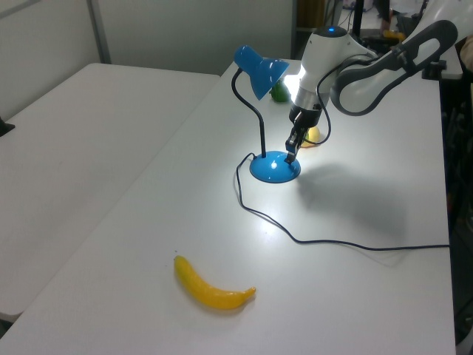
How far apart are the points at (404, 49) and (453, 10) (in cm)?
10.5
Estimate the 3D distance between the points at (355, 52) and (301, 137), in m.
0.247
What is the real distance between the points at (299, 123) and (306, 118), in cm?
2.0
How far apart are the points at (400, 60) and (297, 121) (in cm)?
29.0
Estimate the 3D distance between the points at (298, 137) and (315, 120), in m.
0.059
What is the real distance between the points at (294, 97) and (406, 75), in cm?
26.5
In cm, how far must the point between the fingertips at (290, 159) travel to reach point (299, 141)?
7.1
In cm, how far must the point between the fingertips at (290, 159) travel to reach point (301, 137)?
9.2
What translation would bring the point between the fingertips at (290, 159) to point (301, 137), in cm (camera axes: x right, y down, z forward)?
1.7, -5.2, -7.5
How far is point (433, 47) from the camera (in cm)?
83.8
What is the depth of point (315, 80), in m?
0.998
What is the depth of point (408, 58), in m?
0.854
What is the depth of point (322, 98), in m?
1.026
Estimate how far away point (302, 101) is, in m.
1.036
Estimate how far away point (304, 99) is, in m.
1.030
